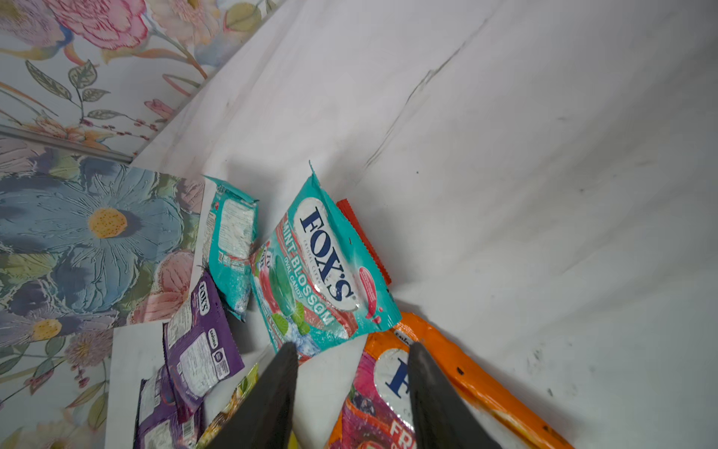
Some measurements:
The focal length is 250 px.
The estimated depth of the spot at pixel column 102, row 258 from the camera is 12.2 inches.
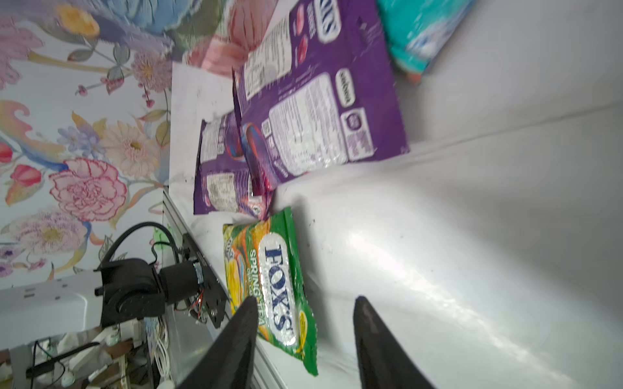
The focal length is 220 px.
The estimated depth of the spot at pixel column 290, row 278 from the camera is 8.1 inches.
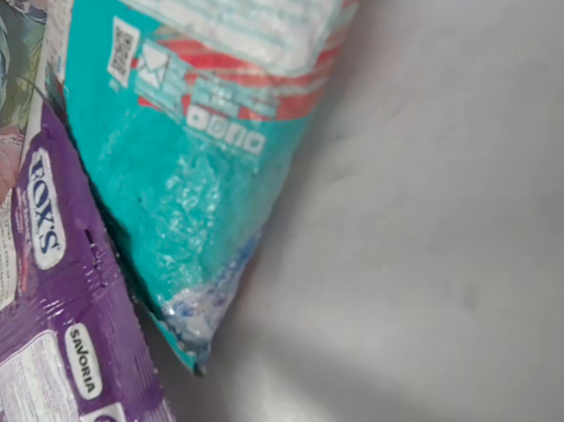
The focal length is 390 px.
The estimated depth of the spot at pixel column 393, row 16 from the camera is 3.5 inches.
